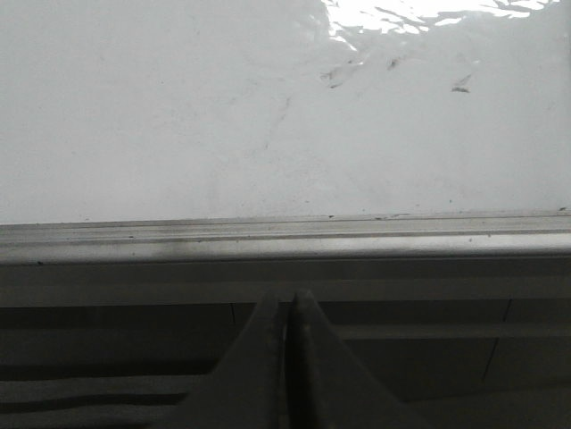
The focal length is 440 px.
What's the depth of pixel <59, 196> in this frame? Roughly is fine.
21 cm
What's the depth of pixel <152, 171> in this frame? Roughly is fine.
21 cm
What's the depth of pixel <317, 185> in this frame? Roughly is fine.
21 cm
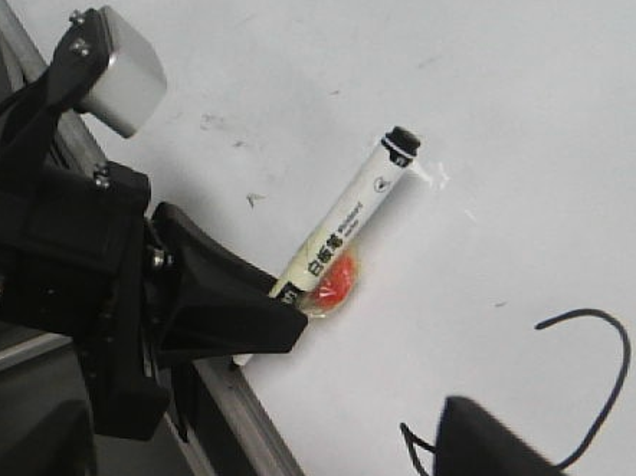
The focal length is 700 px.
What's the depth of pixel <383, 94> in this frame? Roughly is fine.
33 cm
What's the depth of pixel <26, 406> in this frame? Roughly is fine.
130 cm
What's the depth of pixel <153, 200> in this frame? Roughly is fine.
41 cm
